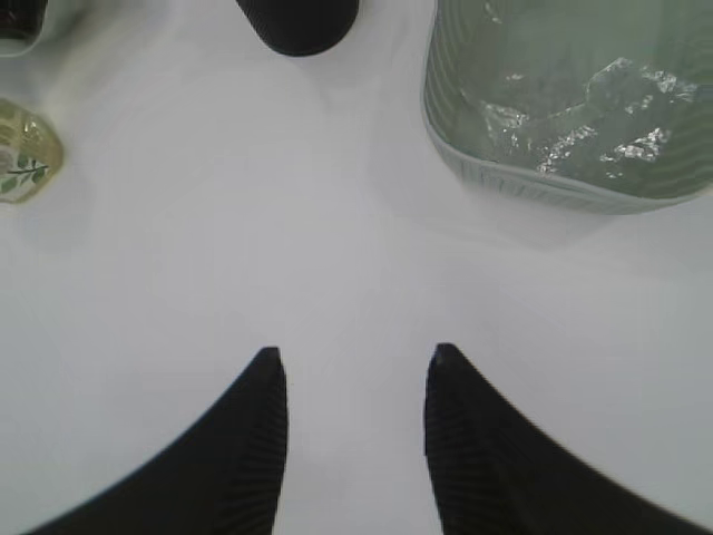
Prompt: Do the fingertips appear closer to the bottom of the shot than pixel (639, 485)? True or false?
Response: False.

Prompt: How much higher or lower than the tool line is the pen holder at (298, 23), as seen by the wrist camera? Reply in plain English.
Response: The gripper's vertical error to the pen holder, expressed in its own frame, is 5.8 cm up.

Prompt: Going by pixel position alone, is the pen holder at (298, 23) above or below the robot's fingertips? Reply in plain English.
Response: In the image, the pen holder at (298, 23) is above the robot's fingertips.

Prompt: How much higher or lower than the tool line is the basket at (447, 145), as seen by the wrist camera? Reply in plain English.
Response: The gripper's vertical error to the basket, expressed in its own frame, is 0.9 cm up.

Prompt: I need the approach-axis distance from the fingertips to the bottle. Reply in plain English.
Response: Projected onto the approach axis, the distance from the fingertips to the bottle comes to 26.4 cm.

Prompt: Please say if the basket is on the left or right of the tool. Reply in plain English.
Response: Measured against the claw, the basket lies right.

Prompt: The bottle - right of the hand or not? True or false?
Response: False

